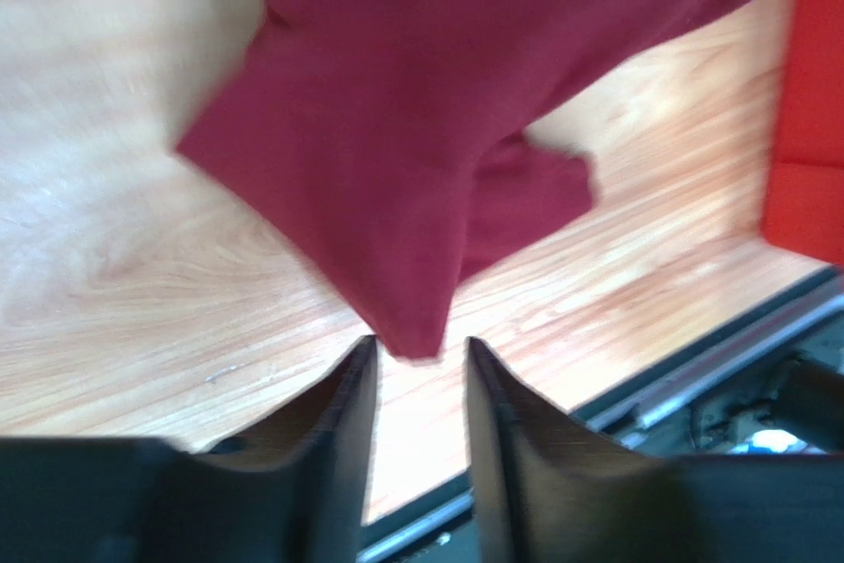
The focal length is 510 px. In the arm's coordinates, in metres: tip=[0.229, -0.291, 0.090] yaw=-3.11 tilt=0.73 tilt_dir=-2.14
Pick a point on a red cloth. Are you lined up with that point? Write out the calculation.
Red cloth: at (359, 138)
Where the gripper would land if it went straight down: (351, 291)
Offset right in the picture ≈ 0.007 m
Offset up in the picture ≈ 0.060 m
Picture right, in the arm's axes = (cos(yaw), sin(yaw)) = (cos(-3.11), sin(-3.11)) = (-1.000, -0.032)
Picture up, in the arm's axes = (-sin(yaw), cos(yaw)) = (0.032, -1.000)
Move = offset right × picture right + offset up × picture up = 0.007 × (-1.000, -0.032) + 0.060 × (0.032, -1.000) = (-0.005, -0.060) m
New position = tip + move = (0.229, -0.291) + (-0.005, -0.060) = (0.224, -0.351) m
Length of the move = √((-0.005)² + (-0.060)²) = 0.060 m
Lined up (within 0.02 m)? 0.060 ≥ 0.02, so no
